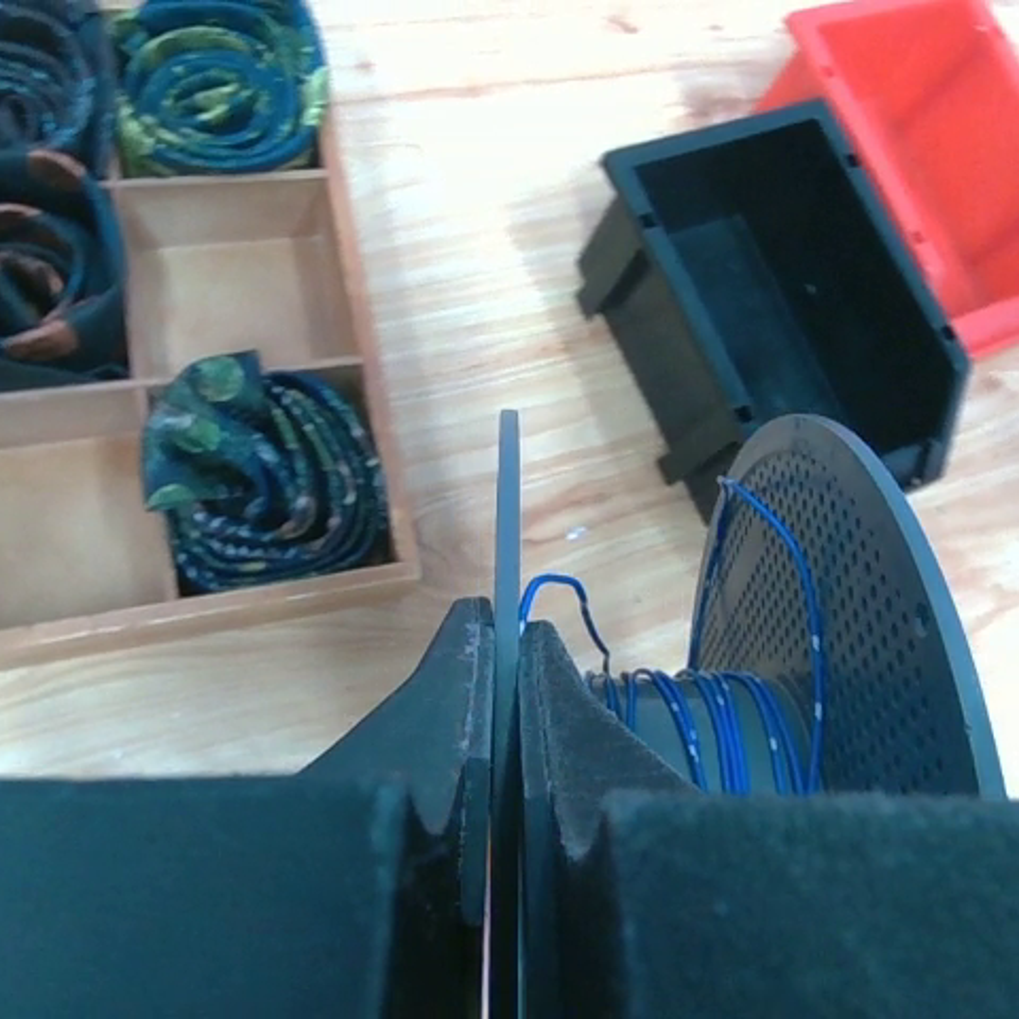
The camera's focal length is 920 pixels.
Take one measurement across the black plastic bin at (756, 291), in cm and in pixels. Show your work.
True size ≈ 13.1 cm
Edges: (637, 381), (908, 249)
Apparent size = √((908 − 637)² + (381 − 249)²) = 301 px
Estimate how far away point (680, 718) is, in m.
0.177
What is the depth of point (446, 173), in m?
0.448
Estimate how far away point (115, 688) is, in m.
0.352
